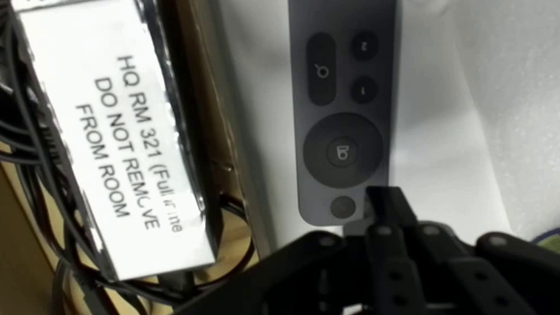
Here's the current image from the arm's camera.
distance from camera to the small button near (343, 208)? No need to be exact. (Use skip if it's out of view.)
21 centimeters
